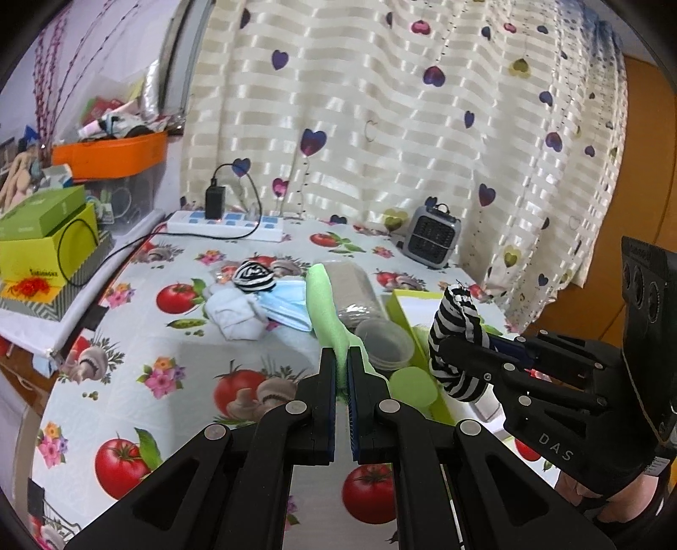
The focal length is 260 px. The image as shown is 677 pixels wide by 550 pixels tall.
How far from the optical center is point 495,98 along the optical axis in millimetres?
481

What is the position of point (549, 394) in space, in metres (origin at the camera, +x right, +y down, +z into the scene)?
(0.104, 0.052, 0.089)

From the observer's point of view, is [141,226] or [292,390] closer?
[292,390]

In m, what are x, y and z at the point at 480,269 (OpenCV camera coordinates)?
(0.433, -0.055, 0.710)

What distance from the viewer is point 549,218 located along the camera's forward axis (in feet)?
2.372

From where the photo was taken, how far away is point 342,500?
0.178m

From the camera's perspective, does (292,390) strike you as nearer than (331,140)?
Yes

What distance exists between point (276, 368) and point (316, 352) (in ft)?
0.187

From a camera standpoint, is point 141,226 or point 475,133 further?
point 475,133

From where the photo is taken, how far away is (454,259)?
31.02 inches

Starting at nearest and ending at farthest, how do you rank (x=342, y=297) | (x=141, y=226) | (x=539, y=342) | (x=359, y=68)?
(x=539, y=342) → (x=342, y=297) → (x=359, y=68) → (x=141, y=226)

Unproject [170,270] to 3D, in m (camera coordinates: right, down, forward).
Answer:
(-0.279, -0.029, 0.371)

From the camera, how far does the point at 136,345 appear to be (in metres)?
0.245

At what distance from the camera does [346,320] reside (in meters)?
0.306

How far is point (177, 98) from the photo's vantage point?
0.415 m

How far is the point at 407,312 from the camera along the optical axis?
1.410ft

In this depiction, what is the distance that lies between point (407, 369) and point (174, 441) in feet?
0.804

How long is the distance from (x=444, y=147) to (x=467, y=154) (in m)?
0.084

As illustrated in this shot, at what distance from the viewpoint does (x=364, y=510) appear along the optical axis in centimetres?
17.1

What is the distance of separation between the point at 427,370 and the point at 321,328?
0.222 metres

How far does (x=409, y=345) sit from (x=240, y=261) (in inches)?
12.62

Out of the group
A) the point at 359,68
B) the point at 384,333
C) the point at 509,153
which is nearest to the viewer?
the point at 384,333

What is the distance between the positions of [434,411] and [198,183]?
680 mm
